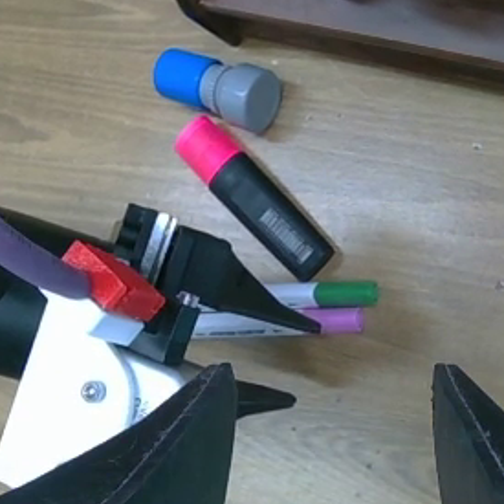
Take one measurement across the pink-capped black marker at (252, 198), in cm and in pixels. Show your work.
True size ≈ 2.5 cm
Opposite edges: (235, 214), (272, 181)
Size in the image = sqrt((272 - 235)^2 + (214 - 181)^2) = 50 px
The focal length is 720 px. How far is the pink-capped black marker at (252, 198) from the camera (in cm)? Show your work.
Depth = focal length * true size / size in the image = 720 * 2.5 / 50 = 36.0 cm
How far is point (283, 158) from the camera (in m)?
0.38
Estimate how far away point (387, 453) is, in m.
0.35
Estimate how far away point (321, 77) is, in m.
0.38
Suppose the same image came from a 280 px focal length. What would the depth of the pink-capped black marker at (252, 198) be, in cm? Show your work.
Depth = focal length * true size / size in the image = 280 * 2.5 / 50 = 14.0 cm
